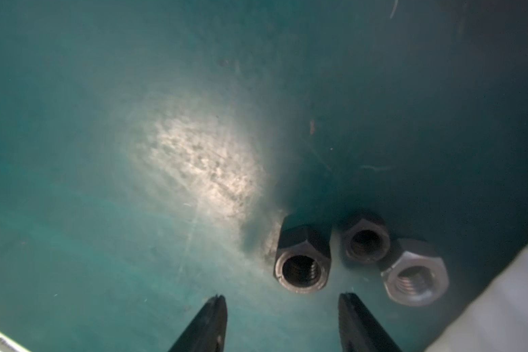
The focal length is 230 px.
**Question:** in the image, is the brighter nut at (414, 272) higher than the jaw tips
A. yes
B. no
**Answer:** A. yes

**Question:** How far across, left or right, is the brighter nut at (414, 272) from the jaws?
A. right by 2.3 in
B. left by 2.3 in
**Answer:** A. right by 2.3 in

